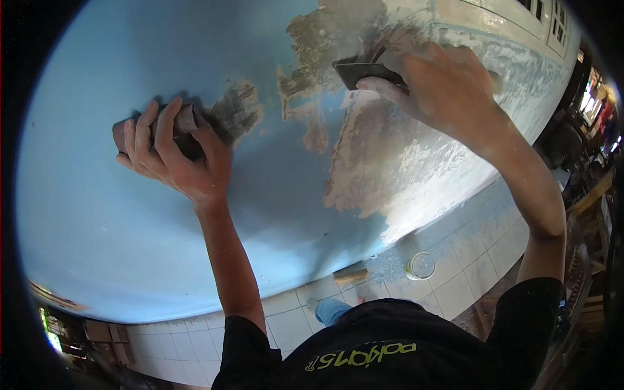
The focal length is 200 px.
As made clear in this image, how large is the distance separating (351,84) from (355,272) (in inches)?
50.67

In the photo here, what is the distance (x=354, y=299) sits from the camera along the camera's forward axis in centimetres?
125.3

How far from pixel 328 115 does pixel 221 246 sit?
0.736 ft

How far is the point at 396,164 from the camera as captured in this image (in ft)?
1.351

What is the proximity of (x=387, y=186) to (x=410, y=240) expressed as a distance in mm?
1066

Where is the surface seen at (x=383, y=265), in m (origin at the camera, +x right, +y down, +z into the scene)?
(0.430, 0.468, 1.313)

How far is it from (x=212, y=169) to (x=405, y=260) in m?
1.387

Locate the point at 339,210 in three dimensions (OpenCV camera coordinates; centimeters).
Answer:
(4.1, 2.7, 48.9)

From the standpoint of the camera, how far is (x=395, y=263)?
129.0 centimetres

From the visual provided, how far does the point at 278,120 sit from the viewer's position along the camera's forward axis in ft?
0.695

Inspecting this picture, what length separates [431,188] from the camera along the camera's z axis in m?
0.649

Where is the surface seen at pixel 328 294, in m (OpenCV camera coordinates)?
(0.042, 0.652, 1.267)

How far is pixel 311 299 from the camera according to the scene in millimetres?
1264

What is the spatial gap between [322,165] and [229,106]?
17.8 centimetres

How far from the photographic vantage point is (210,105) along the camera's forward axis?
0.158m

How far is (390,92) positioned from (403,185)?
0.391 m

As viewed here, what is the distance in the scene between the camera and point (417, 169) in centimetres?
46.7

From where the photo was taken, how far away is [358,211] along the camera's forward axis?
21.44 inches
